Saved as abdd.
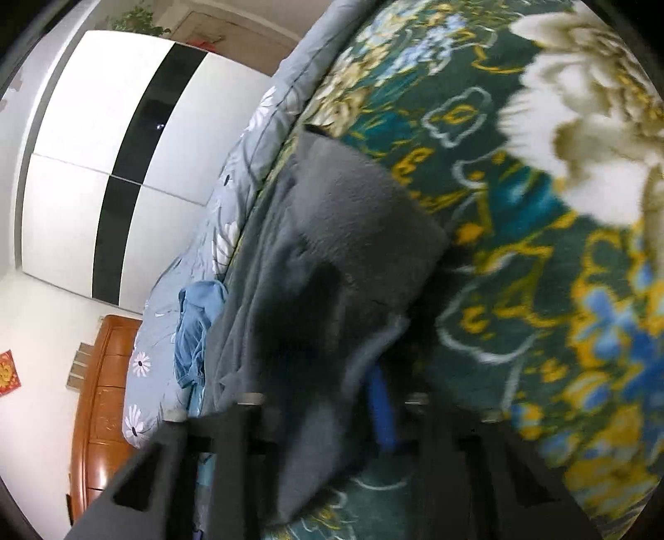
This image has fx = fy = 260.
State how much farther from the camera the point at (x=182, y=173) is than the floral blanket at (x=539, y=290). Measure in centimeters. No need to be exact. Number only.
133
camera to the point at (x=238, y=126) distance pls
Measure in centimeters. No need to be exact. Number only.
140
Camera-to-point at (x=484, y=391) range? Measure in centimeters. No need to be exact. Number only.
8
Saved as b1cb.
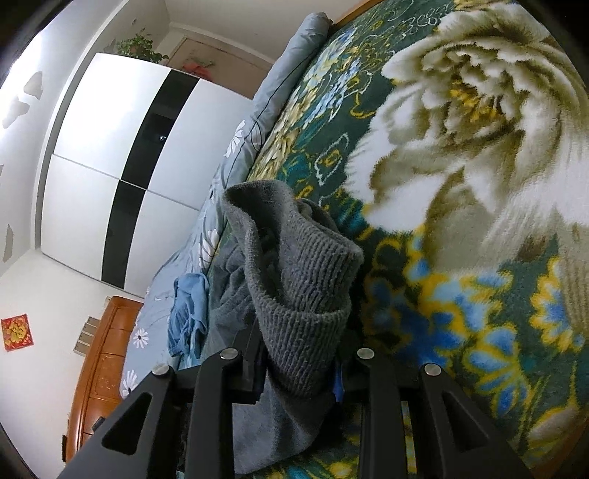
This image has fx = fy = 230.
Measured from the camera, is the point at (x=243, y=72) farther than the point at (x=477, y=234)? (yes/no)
Yes
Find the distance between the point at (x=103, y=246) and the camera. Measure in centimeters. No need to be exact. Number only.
158
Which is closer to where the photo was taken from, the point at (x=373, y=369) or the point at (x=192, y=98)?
point at (x=373, y=369)
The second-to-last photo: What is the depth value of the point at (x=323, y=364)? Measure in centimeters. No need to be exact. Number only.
12
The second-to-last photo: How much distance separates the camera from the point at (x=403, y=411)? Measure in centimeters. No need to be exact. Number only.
7
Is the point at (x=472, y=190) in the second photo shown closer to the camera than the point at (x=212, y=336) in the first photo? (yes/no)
Yes
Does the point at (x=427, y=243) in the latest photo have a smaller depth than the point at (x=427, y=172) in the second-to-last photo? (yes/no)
Yes
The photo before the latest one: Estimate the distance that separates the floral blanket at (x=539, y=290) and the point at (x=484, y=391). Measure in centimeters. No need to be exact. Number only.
5
